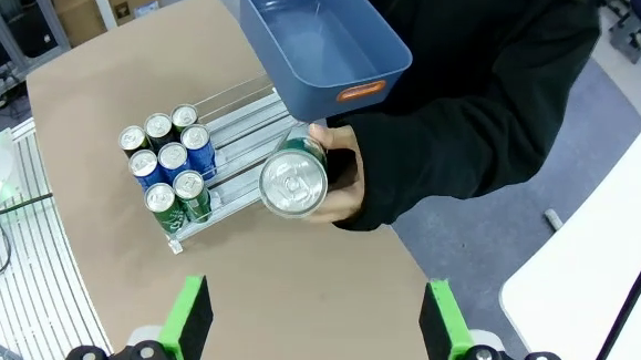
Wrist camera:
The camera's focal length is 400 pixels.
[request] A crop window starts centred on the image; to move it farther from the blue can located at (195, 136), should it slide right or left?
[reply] right
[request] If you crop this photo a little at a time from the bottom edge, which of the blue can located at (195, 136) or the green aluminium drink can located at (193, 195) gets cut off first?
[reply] the green aluminium drink can
